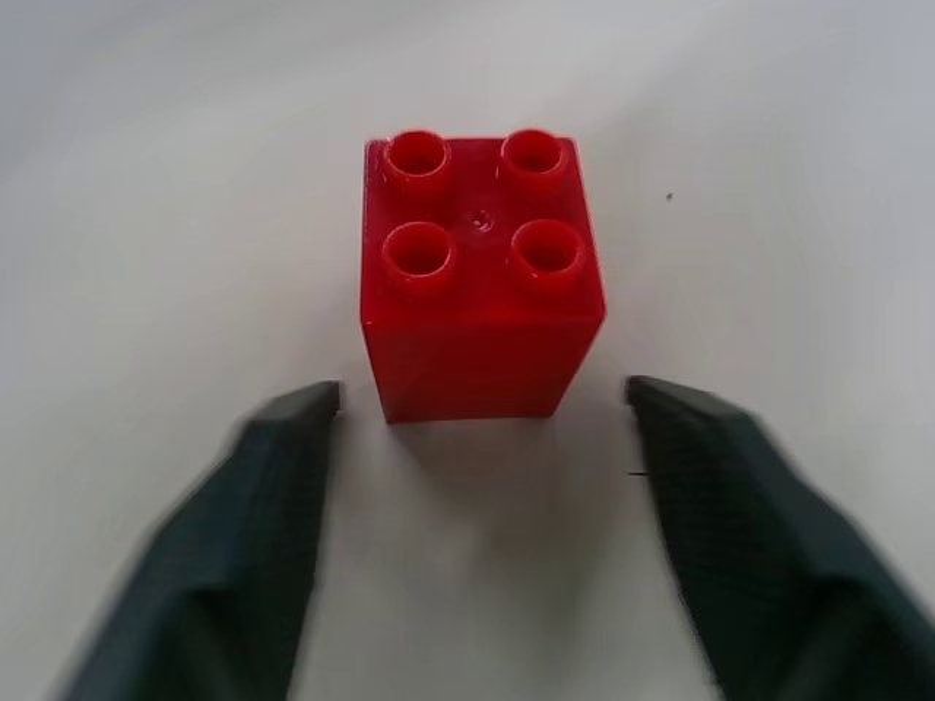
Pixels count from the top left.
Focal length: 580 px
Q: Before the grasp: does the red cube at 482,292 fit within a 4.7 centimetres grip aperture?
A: Yes
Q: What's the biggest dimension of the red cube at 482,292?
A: 4.9 centimetres
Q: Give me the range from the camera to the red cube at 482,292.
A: 8.3 centimetres
